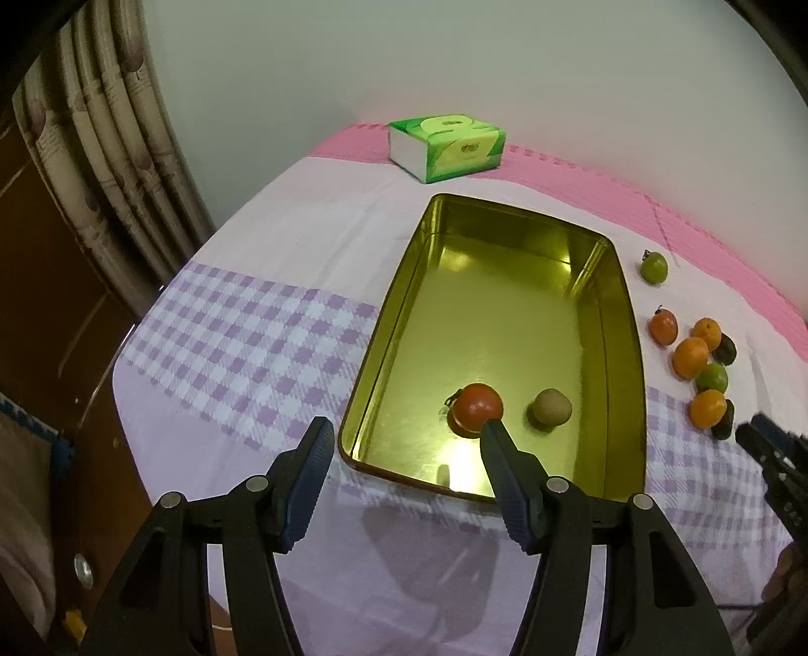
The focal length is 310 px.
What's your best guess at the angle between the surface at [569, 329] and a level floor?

0 deg

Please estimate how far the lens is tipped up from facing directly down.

34 deg

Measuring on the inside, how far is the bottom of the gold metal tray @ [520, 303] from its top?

4.3 cm

